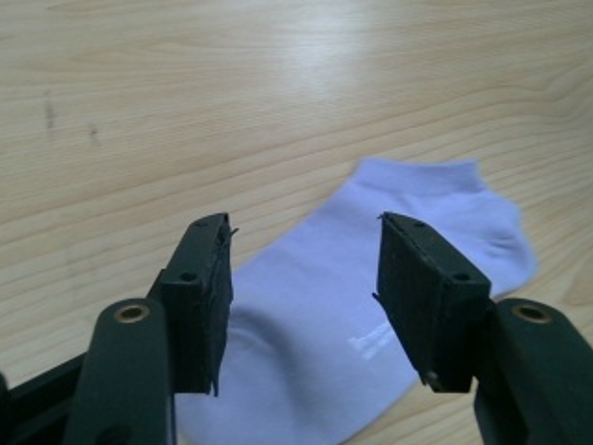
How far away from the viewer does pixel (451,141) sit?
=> It's roughly 24.0 cm from the lens.
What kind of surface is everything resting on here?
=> A light wood-grain surface
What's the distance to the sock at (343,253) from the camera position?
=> Maybe 18.4 cm.
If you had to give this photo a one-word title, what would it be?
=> Sock
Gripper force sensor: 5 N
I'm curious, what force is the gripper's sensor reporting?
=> 5 N
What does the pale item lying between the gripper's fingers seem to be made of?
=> It seems to be made of soft fabric.
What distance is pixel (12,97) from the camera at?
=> Estimated at 20.0 cm.
